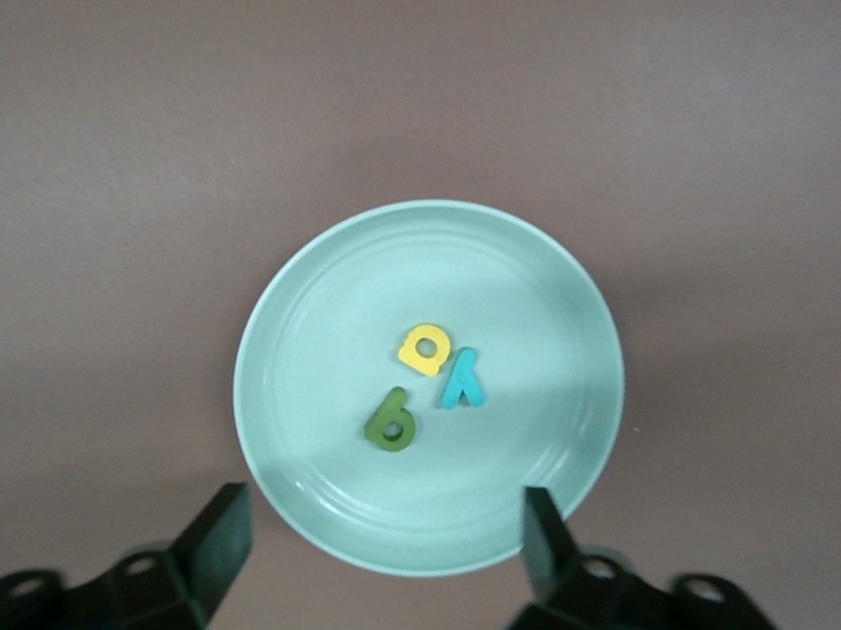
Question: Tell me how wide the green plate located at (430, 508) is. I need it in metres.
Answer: 0.197

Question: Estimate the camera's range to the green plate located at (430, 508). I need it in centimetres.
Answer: 28.9

